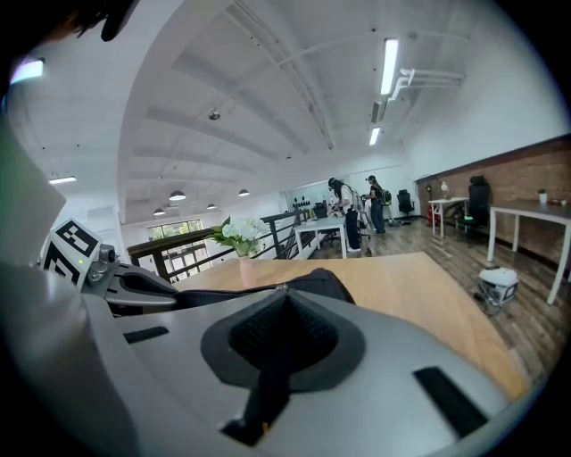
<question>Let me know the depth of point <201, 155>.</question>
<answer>Approx. 3.88 meters.</answer>
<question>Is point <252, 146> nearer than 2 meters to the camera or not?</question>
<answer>No.</answer>
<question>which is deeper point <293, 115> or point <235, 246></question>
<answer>Point <293, 115>.</answer>
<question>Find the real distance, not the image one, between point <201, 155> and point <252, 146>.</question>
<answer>Approx. 1.84 meters.</answer>
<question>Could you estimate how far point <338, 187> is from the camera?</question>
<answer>Approx. 2.32 meters.</answer>
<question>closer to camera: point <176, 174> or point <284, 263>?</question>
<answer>Point <284, 263>.</answer>
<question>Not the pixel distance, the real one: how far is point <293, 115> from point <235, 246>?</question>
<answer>Approx. 3.95 meters.</answer>
